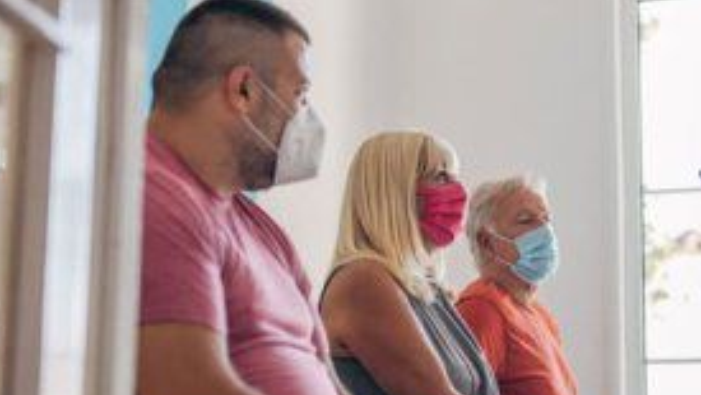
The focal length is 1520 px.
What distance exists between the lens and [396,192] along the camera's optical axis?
2383 mm

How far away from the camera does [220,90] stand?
70.8 inches

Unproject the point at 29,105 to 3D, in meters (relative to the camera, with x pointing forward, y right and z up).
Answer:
(1.15, -0.24, 0.07)

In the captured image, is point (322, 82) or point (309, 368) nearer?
point (309, 368)

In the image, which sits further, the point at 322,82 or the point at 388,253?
the point at 322,82

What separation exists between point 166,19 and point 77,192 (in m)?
1.84

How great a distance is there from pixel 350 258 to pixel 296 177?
48 cm

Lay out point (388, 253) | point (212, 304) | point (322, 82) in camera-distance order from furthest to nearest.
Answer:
point (322, 82)
point (388, 253)
point (212, 304)

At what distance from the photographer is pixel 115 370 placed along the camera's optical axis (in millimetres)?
1195

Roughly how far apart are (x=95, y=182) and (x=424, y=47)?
2.86 m

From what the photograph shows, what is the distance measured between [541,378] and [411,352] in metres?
0.57

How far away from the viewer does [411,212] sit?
2384 millimetres

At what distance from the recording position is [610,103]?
3.78 metres

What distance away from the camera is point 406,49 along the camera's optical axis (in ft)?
13.2

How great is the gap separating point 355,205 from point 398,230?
0.08 metres

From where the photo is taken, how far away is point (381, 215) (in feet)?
7.76

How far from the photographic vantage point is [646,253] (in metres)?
3.77

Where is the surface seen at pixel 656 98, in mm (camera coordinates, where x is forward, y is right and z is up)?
(3835, 779, 253)

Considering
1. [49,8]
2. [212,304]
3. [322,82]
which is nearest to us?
[49,8]

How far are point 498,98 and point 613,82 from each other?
30 cm

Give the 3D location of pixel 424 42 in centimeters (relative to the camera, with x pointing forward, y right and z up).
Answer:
(402, 20, 41)

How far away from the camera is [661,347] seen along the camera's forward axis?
12.2 feet

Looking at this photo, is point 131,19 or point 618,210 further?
point 618,210
